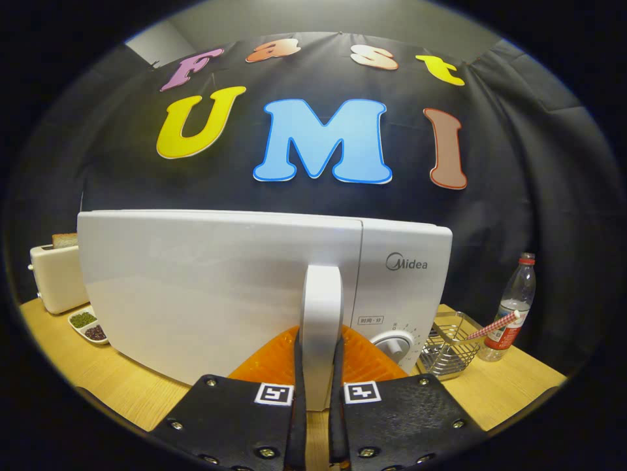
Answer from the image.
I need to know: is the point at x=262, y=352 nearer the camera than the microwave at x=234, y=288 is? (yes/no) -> yes
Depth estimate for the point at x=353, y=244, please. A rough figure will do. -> 13 cm.
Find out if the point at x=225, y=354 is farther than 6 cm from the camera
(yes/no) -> yes
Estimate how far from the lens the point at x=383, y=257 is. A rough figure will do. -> 13 cm, roughly.
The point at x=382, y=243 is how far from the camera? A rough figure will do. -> About 13 cm from the camera.
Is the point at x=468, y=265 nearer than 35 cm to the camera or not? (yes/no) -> no
